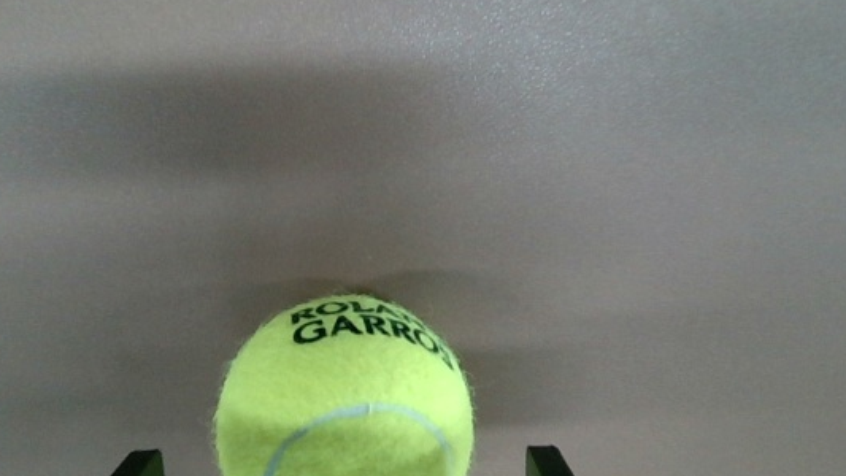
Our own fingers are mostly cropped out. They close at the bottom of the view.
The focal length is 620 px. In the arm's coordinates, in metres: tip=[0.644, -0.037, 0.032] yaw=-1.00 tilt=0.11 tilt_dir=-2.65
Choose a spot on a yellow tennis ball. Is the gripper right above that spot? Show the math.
Yellow tennis ball: at (346, 429)
Where the gripper would land: (345, 459)
Error right in the image ≈ 0.002 m
Error up in the image ≈ 0.021 m
Image right, in the arm's axes = (cos(yaw), sin(yaw)) = (cos(-1.00), sin(-1.00)) = (0.540, -0.841)
Image up, in the arm's axes = (-sin(yaw), cos(yaw)) = (0.841, 0.540)
Move = error right × image right + error up × image up = 0.002 × (0.540, -0.841) + 0.021 × (0.841, 0.540) = (0.019, 0.010) m
Target = tip + move = (0.644, -0.037) + (0.019, 0.010) = (0.663, -0.027) m
Distance to move = √(0.019² + 0.010²) = 0.021 m
Lined up (within 0.02 m)? 0.021 ≥ 0.02, so no
